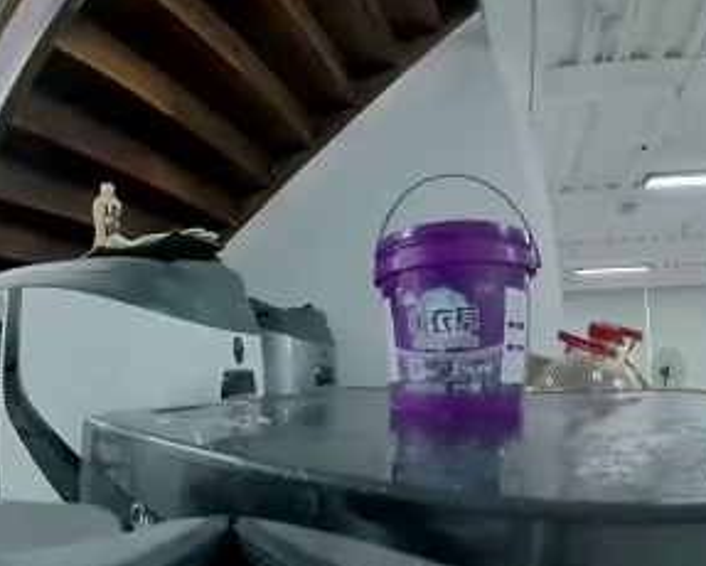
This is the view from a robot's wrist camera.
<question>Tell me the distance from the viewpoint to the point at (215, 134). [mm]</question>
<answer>1428 mm</answer>
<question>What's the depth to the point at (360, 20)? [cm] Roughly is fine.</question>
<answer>148 cm</answer>
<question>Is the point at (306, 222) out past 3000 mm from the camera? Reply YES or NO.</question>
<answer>NO</answer>
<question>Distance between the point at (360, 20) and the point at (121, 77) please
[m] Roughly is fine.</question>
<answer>1.02 m</answer>
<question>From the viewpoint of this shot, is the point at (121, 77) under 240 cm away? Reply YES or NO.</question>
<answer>YES</answer>
